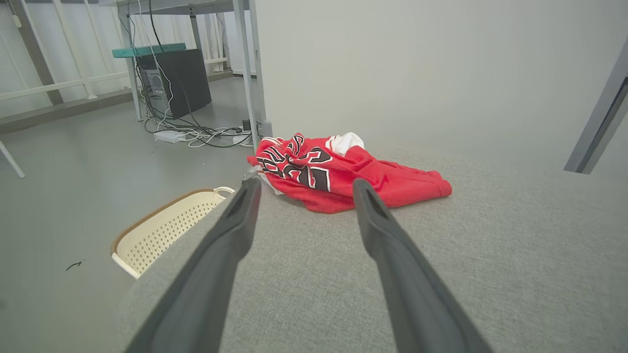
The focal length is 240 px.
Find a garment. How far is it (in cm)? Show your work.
Location: (310, 173)
Edges: (261, 170), (447, 182)
Size in pixels = √((447 - 261)² + (182 - 170)²) = 186 px
Actual size ≈ 24.8 cm
Distance from the camera = focal length × actual size / size in pixels = 240 × 24.8 / 186 = 32.0 cm
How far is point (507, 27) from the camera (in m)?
0.534
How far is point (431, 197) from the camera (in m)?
0.298
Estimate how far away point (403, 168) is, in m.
0.351
